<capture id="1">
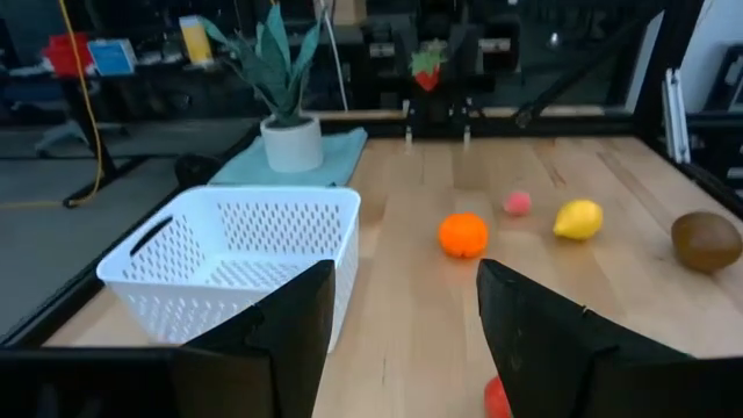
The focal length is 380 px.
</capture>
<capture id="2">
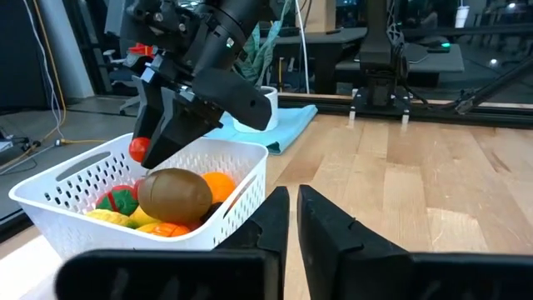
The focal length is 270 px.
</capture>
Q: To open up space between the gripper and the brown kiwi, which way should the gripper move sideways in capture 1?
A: Left.
